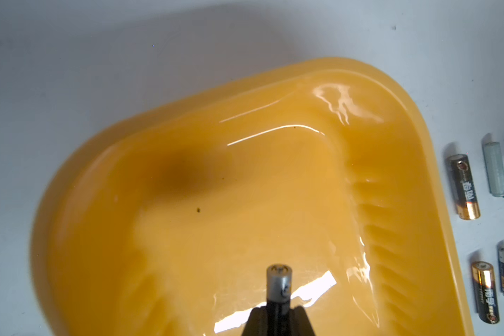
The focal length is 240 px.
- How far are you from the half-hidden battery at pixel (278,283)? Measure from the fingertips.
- 0.7 in
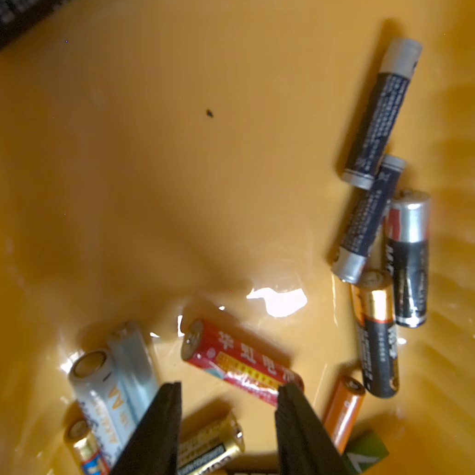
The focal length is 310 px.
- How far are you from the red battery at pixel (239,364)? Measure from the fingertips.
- 0.4 in
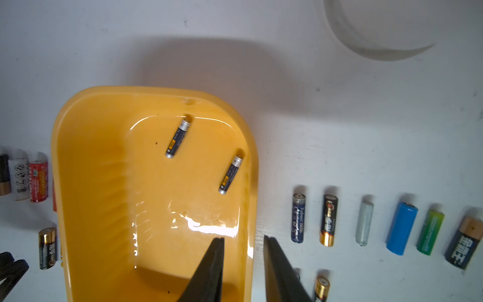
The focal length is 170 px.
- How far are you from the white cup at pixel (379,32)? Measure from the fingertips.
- 8.1 in
